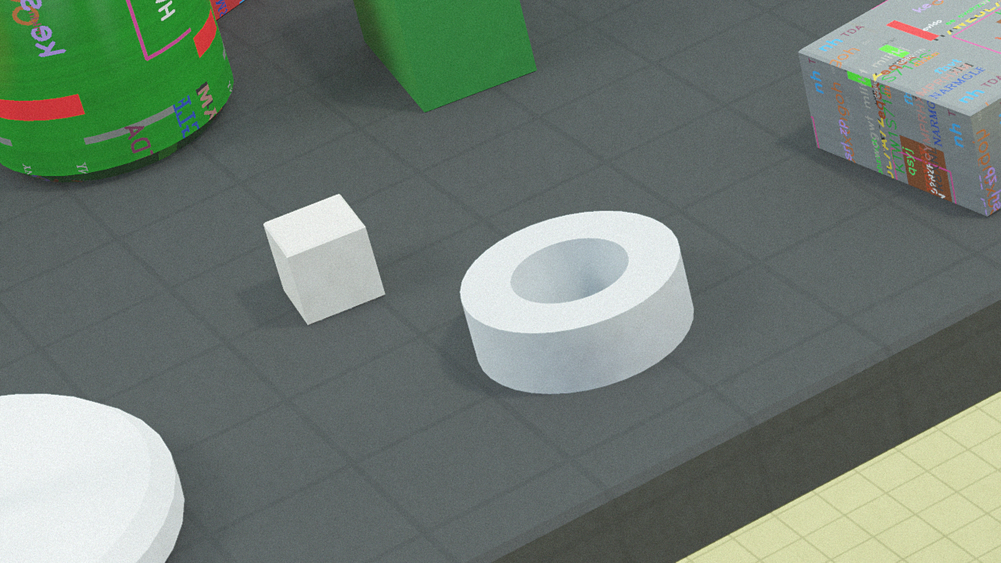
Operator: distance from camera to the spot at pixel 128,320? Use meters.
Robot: 0.865 m
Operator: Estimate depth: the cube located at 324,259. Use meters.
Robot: 0.832 m
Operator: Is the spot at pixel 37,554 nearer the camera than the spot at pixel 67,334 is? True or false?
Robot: True
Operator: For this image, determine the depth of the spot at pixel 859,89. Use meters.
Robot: 0.826 m
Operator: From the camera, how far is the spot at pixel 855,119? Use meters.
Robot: 0.835 m
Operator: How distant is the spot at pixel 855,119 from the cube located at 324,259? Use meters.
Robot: 0.152 m
